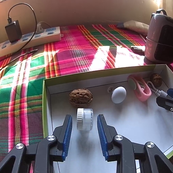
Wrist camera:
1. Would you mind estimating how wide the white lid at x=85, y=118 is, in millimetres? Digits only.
19
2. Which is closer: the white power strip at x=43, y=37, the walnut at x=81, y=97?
walnut
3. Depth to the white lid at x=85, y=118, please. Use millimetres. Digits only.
116
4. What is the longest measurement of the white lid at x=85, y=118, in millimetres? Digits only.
27
